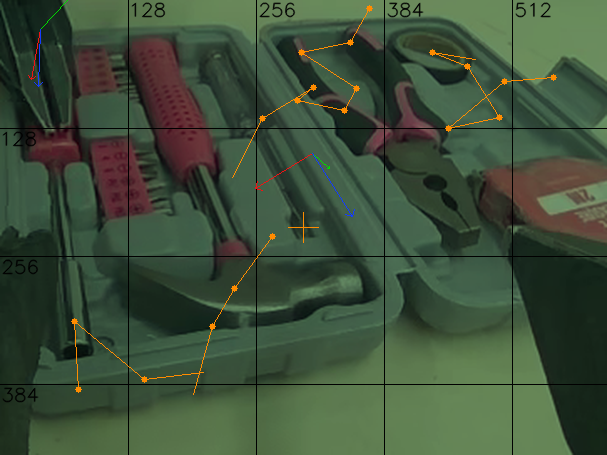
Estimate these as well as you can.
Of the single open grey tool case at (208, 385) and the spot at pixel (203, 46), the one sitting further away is the spot at pixel (203, 46).
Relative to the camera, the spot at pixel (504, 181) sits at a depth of 248 millimetres.
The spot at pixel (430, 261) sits 223 millimetres from the camera.
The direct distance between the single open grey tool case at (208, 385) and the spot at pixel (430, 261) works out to 86 millimetres.
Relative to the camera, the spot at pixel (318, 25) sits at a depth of 340 millimetres.
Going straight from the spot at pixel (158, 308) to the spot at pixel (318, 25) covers 204 millimetres.
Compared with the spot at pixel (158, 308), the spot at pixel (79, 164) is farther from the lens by 37 millimetres.
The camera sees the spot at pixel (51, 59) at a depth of 238 millimetres.
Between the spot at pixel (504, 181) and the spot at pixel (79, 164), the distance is 155 millimetres.
